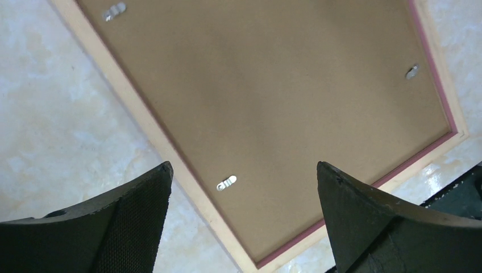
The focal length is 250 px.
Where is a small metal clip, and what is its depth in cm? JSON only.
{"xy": [229, 180], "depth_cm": 27.9}
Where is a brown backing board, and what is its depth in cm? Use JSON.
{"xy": [268, 79], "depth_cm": 27.1}
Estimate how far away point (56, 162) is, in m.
0.242
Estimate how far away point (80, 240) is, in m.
0.065
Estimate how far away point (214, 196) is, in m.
0.280
